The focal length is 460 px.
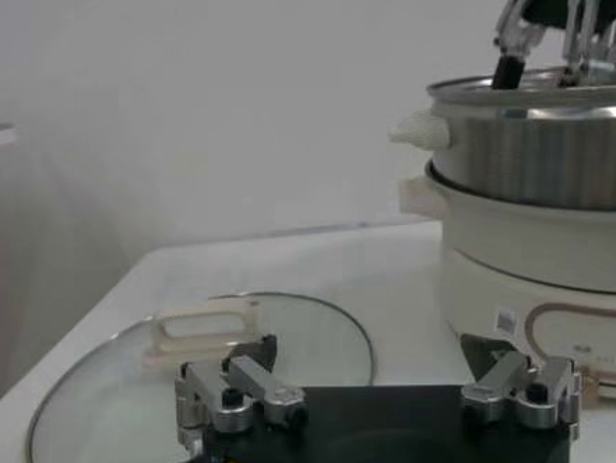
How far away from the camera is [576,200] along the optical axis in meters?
0.271

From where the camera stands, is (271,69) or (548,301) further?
(271,69)

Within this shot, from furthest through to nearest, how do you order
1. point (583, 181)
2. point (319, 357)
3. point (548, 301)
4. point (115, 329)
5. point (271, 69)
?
point (271, 69)
point (115, 329)
point (319, 357)
point (548, 301)
point (583, 181)

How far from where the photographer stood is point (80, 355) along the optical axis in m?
0.476

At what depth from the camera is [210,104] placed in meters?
0.684

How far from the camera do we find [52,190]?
29.51 inches

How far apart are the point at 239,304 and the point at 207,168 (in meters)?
0.373

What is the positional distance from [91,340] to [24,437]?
137 mm

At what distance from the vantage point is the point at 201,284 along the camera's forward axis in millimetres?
600

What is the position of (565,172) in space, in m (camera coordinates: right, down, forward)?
(0.159, -0.036, 0.270)

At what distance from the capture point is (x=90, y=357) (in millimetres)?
467

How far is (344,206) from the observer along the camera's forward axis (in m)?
0.717

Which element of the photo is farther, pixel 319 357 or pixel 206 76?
pixel 206 76

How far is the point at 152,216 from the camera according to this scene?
750 millimetres

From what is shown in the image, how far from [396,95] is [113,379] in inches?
19.71

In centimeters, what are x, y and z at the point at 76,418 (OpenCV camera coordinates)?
(-18.6, 15.1, 38.3)

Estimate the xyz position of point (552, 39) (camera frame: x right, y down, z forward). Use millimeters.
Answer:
(338, -264, 606)

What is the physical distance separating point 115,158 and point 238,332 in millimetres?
443

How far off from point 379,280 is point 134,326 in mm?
278

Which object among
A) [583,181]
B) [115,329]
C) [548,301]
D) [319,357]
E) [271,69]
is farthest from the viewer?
[271,69]

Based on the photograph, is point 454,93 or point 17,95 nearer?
point 454,93

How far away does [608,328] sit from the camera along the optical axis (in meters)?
0.285

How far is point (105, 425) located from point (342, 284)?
28.2 cm
